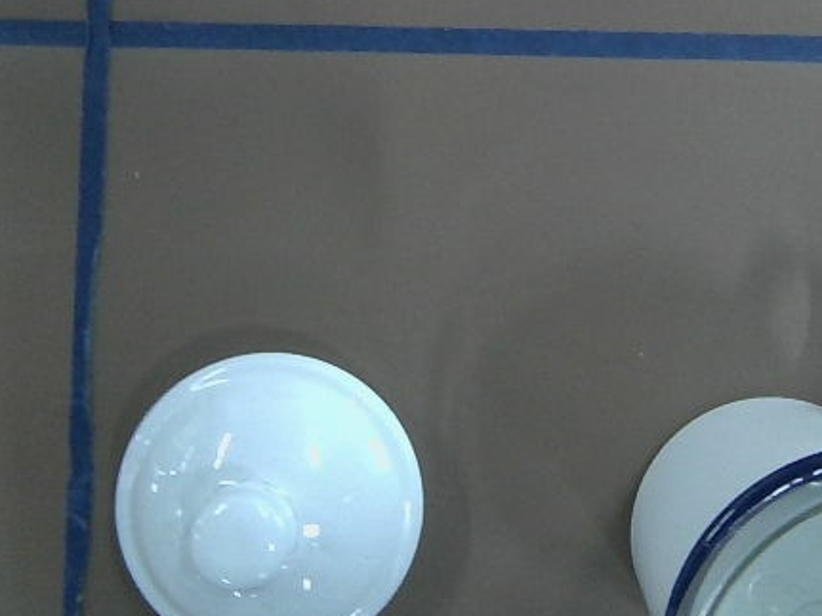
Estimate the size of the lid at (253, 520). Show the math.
Physical size: about 10.5 cm
Edge pixels: (160, 614), (377, 397)
Size in the image = sqrt((377 - 160)^2 + (614 - 397)^2) = 307 px
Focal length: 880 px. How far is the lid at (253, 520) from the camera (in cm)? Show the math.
Depth = focal length * physical size / size in the image = 880 * 10.5 / 307 = 30.1 cm
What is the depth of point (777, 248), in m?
0.320
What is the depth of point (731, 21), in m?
0.321
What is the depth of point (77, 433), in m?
0.328
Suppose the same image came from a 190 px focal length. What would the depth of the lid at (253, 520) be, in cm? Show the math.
Depth = focal length * physical size / size in the image = 190 * 10.5 / 307 = 6.5 cm
